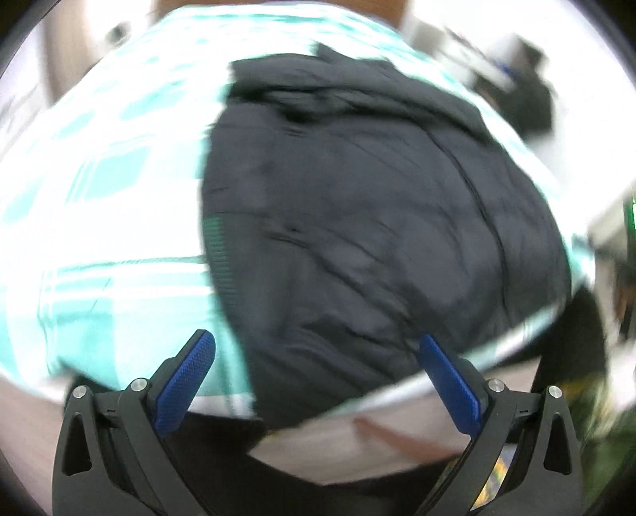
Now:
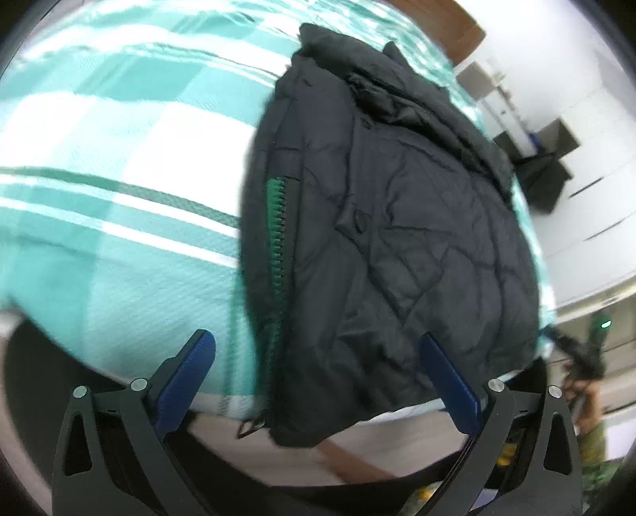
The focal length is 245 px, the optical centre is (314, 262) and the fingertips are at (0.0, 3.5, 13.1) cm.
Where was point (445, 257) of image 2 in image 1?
[398, 222]
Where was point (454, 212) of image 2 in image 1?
[405, 175]
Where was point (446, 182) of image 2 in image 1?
[389, 150]
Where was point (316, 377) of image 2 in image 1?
[276, 364]
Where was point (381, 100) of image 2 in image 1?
[301, 104]
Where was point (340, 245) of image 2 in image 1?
[272, 253]
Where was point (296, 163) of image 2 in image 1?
[228, 198]
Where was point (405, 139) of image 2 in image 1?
[339, 128]
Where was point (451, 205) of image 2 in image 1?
[400, 169]
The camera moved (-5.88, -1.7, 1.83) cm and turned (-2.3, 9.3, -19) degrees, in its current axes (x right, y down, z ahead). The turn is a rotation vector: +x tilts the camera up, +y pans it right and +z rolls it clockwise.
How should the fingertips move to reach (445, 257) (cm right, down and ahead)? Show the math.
In image 1: (398, 222)
Lens distortion: too large to triangulate
Estimated depth ≈ 18.2 cm
Right of the camera ≈ 10.8 cm
Down from the camera ≈ -0.4 cm
Offset = (right, down, depth) - fingertips = (10.8, -0.4, 18.2) - (0.0, 3.5, 13.1) = (10.8, -3.9, 5.1) cm
Between the fingers? no
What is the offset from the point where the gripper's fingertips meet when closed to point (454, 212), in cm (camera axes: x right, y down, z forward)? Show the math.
In image 1: (405, 175)
Lens distortion: too large to triangulate
Estimated depth ≈ 20.7 cm
Right of the camera ≈ 13.7 cm
Down from the camera ≈ -4.9 cm
Offset = (right, down, depth) - fingertips = (13.7, -4.9, 20.7) - (0.0, 3.5, 13.1) = (13.7, -8.4, 7.6) cm
Between the fingers? no
